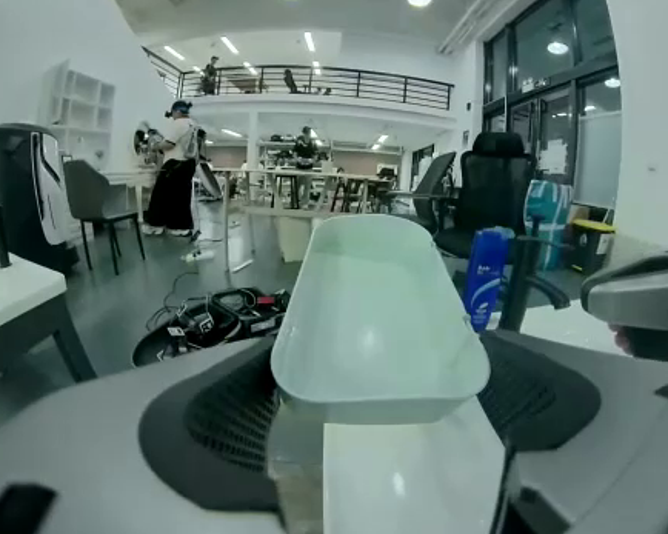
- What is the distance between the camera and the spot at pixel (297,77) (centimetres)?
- approx. 469 cm
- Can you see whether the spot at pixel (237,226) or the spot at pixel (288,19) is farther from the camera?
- the spot at pixel (288,19)
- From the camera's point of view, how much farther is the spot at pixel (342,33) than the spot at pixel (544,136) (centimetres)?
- approx. 168 cm
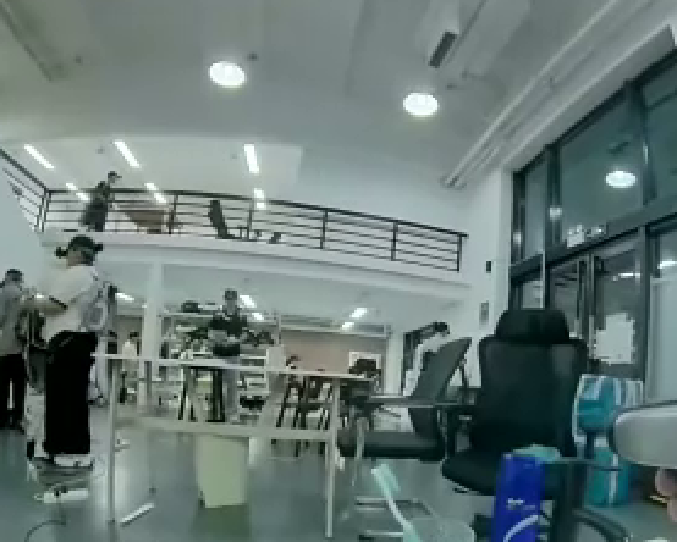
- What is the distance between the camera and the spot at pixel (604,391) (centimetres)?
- approx. 188 cm
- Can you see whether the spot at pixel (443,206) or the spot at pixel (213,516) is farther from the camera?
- the spot at pixel (443,206)
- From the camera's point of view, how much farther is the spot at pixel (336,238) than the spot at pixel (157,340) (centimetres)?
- approx. 118 cm
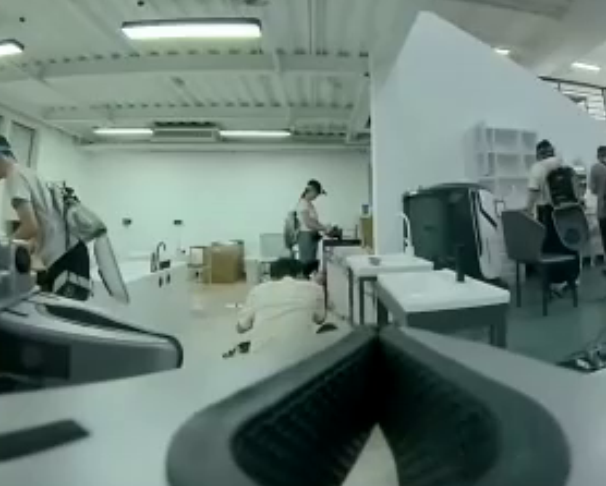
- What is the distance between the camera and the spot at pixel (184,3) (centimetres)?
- approx. 221 cm
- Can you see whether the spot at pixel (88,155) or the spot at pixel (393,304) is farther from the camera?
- the spot at pixel (88,155)
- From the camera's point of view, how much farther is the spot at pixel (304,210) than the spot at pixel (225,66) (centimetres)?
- approx. 74 cm
